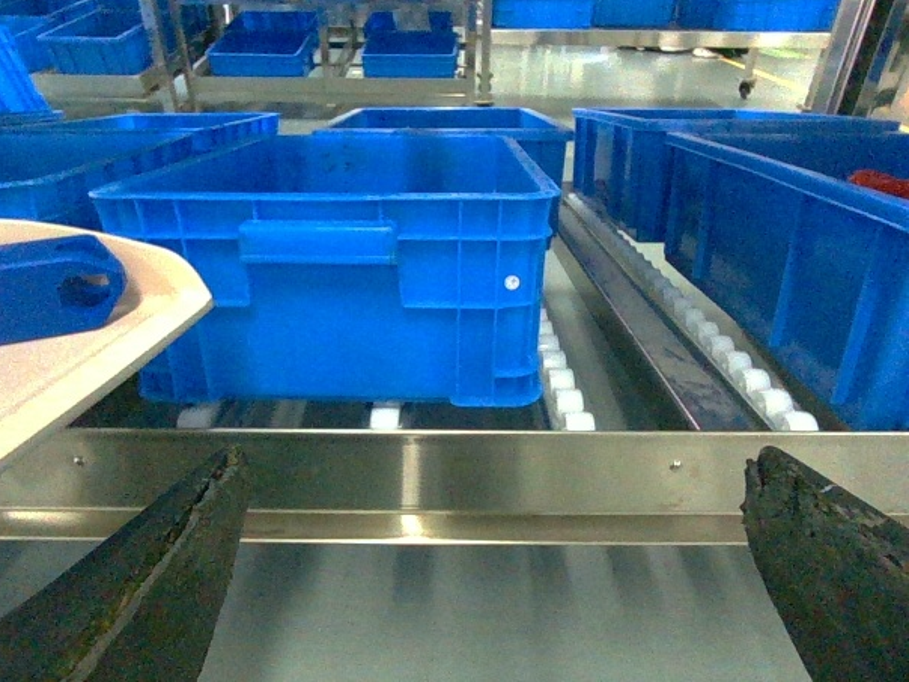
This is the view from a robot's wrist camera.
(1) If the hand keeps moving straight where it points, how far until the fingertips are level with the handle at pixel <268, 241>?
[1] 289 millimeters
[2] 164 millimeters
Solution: [1]
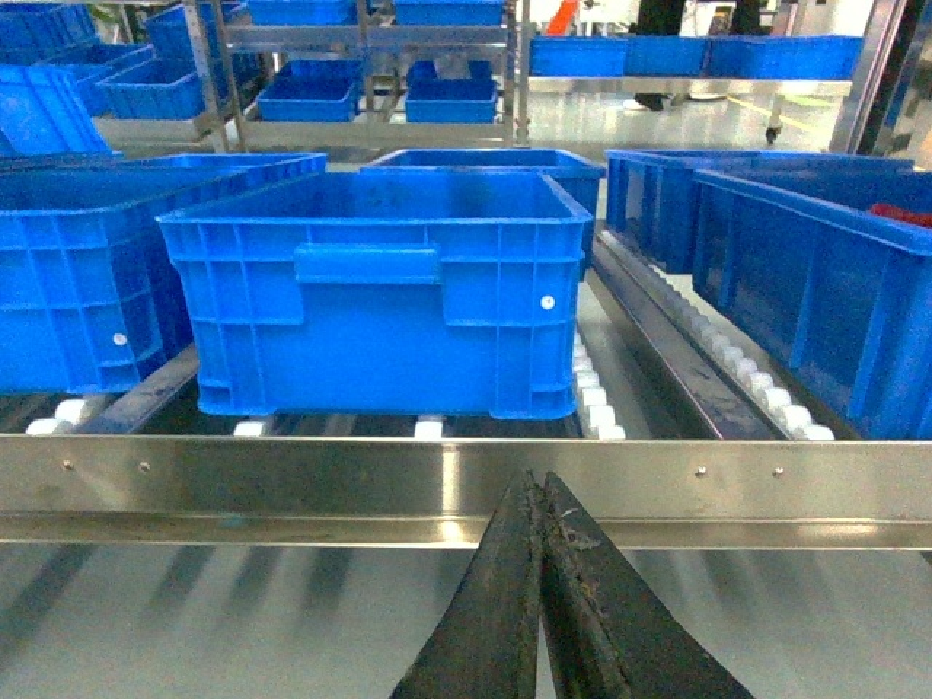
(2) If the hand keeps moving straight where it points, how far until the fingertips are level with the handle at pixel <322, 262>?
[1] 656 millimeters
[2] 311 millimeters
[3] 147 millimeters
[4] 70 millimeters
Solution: [2]
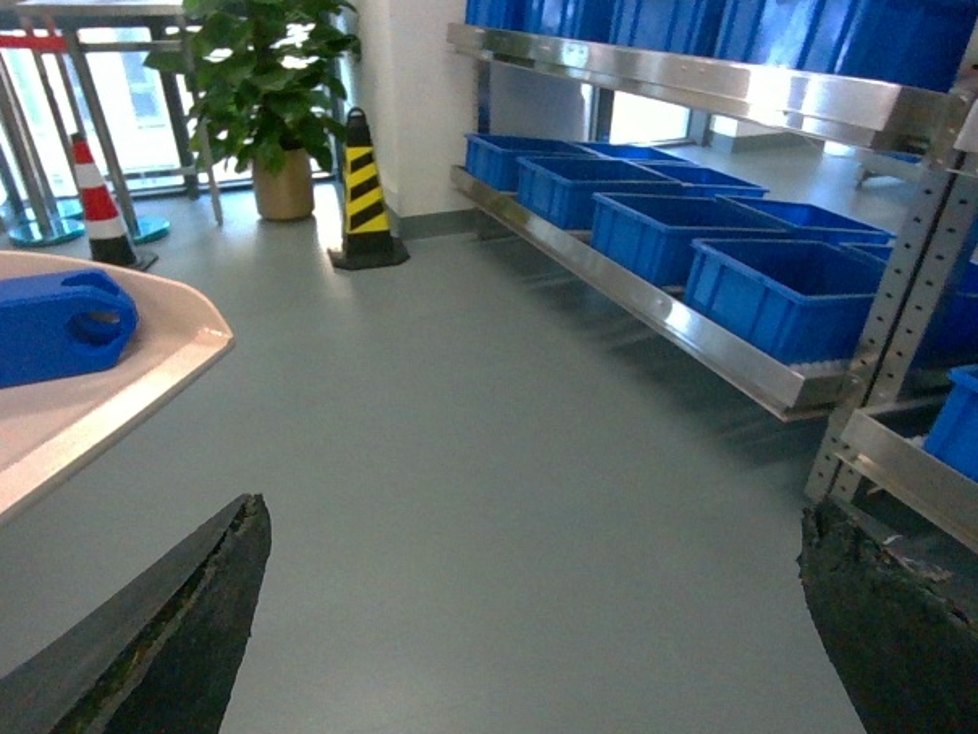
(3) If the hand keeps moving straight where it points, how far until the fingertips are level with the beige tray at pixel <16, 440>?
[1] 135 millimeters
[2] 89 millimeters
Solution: [1]
